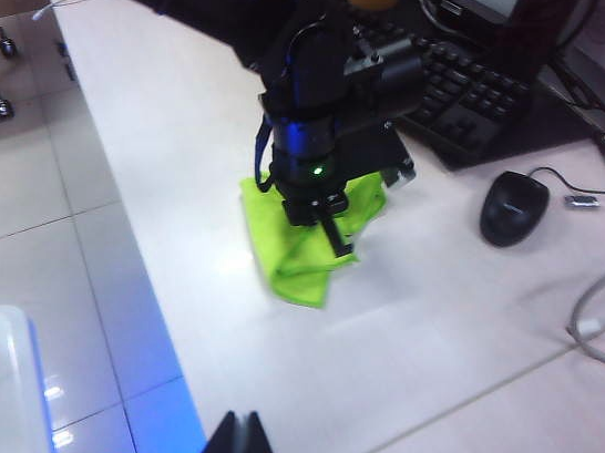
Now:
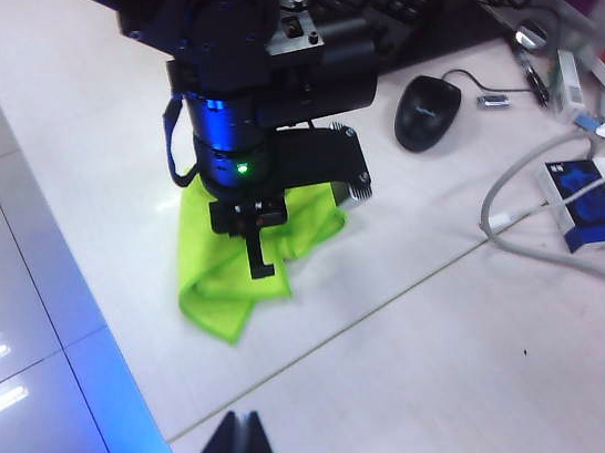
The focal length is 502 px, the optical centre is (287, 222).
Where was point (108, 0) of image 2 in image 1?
moved
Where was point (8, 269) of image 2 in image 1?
[81, 317]
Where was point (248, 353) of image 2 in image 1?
[323, 438]
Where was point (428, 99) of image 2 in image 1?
[515, 195]
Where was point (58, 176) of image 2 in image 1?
[157, 242]
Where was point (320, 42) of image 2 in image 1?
moved
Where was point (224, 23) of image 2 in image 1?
moved
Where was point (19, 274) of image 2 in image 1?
[91, 322]
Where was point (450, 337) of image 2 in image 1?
[535, 447]
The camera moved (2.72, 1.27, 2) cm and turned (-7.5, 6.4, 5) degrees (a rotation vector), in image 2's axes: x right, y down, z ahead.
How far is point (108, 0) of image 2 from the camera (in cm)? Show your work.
In image 1: it moved, so can't triangulate
Depth ≈ 21.7 cm
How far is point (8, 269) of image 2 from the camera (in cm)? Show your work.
In image 1: (81, 317)
Lens distortion: small
Corrected for the turn = (81, 317) rotated by (7.5, -6.4, -5) degrees = (23, 274)
Disparity in x = 23 - 8 = 15 px
Pixels from centre = 23 - 287 = -264 px
Depth = (focal length * move right - pixels from centre * move ahead) / disparity = (502 * 2.72 - (-264) * 2) / 15 = (1365.44 - (-528)) / 15 = 1893.44 / 15 = 126.2 cm
